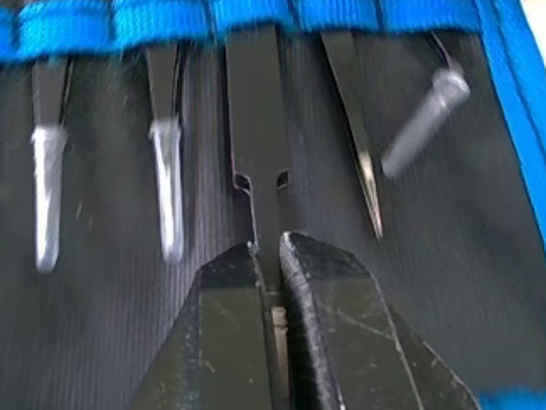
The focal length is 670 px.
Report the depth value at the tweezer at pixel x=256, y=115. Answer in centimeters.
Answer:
12.3 cm
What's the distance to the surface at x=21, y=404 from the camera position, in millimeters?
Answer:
99 mm
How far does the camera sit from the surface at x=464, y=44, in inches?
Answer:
5.5 in
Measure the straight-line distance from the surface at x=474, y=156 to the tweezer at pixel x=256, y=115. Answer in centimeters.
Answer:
4.4 cm
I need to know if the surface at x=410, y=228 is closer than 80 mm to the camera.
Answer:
no
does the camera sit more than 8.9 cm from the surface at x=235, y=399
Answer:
no
